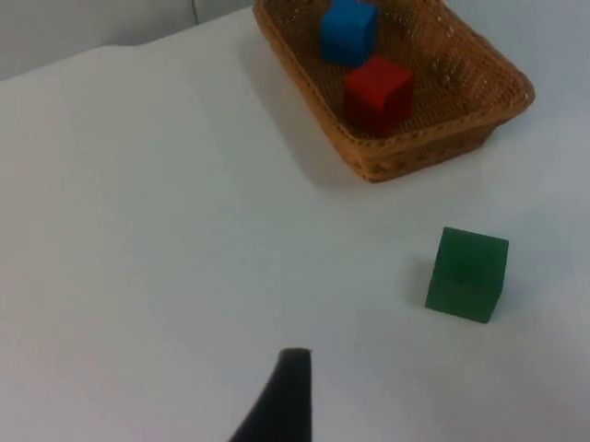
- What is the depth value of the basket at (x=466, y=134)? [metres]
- 0.513 metres
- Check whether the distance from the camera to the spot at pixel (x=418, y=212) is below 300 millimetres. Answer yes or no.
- no
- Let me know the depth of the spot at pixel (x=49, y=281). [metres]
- 0.488 metres
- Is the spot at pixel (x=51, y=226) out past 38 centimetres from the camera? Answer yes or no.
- yes
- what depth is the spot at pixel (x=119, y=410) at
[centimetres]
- 41.2 centimetres
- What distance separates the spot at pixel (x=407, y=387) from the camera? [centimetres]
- 41.4 centimetres
